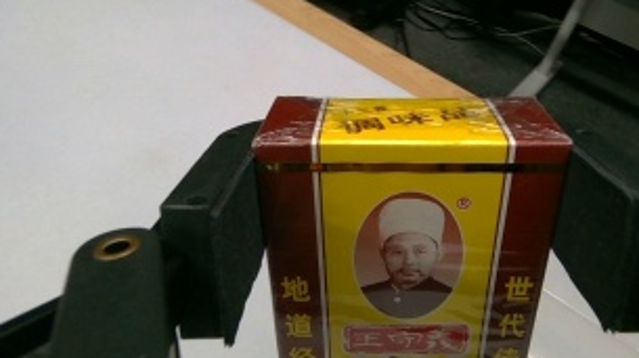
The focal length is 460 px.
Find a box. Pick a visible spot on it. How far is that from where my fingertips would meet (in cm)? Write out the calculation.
Where the fingertips would meet: at (401, 145), depth ≈ 11.2 cm
Box: at (411, 183), depth ≈ 8.5 cm
Ahead = object depth - fingertip depth = 8.5 - 11.2 = -2.7 cm
Right of the fingertips ≈ 0.0 cm
Down from the fingertips ≈ 0.5 cm
Distance = sqrt(ahead^2 + right^2 + down^2) = sqrt((-2.7)^2 + 0.0^2 + 0.5^2) = 2.7 cm
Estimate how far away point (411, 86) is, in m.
0.467
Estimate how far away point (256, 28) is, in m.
0.459
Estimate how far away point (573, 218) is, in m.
0.084
